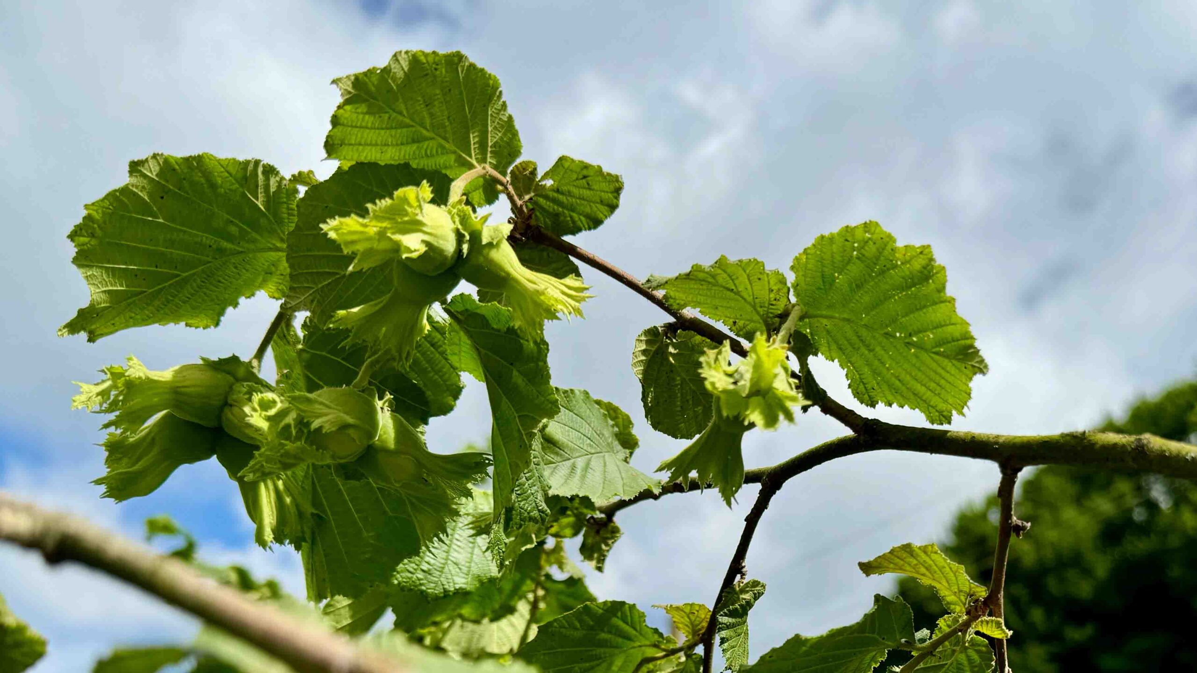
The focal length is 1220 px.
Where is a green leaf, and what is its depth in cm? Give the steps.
Pixel: (181, 243)
Opposite edges: (59, 329), (293, 193)
Size in the image = √((293 - 59)² + (329 - 193)²) = 271 px
True size ≈ 7.3 cm
Distance from the camera = focal length · true size / size in the image = 1220 · 7.3 / 271 = 32.9 cm
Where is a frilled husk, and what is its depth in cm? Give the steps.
Pixel: (157, 393)
Opposite edges: (71, 400), (231, 387)
Size in the image = √((231 - 71)² + (400 - 387)²) = 161 px
True size ≈ 3.7 cm
Distance from the camera = focal length · true size / size in the image = 1220 · 3.7 / 161 = 28.0 cm
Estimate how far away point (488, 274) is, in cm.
26.6
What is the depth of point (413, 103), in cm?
32.2
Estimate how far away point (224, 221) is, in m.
0.328
